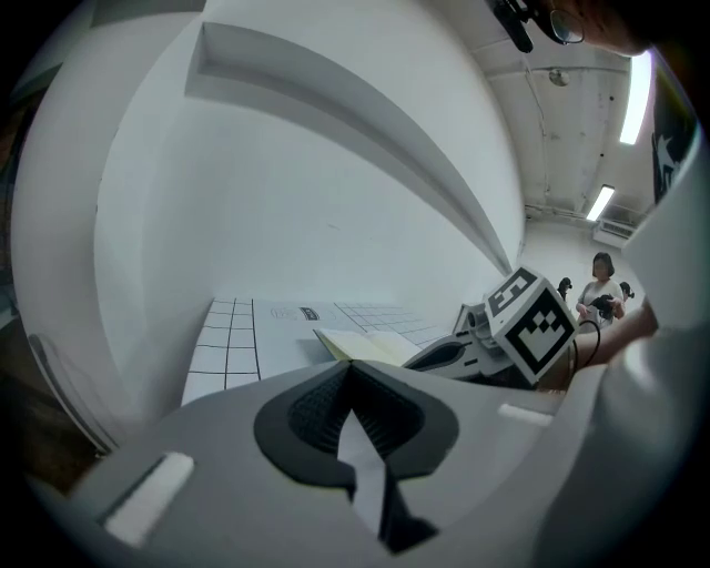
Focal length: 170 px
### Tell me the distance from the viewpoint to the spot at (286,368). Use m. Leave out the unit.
0.259

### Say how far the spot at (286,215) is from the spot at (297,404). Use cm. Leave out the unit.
51.5

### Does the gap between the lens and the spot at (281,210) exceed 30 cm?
Yes

